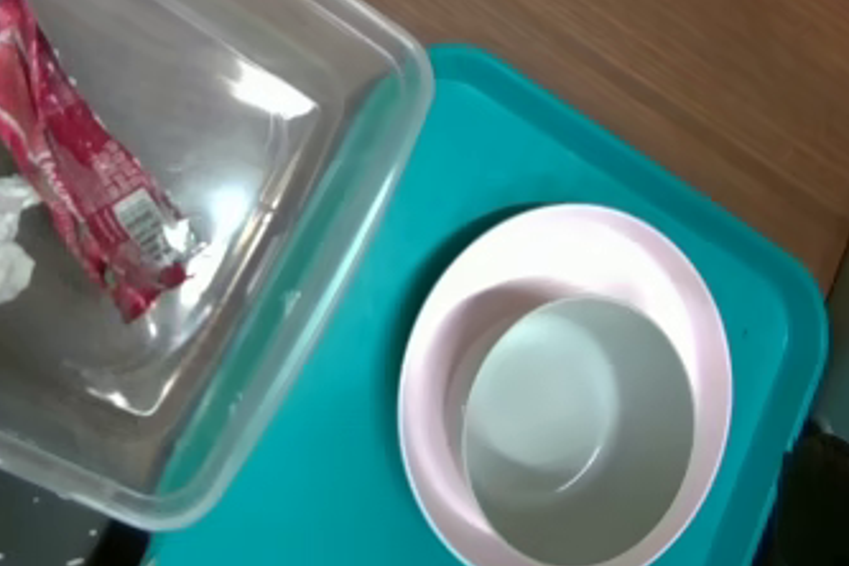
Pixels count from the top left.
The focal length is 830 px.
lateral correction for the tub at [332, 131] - left
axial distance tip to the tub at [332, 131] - 11.1in
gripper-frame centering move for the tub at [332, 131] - 1.0in to the left; 3.1in down
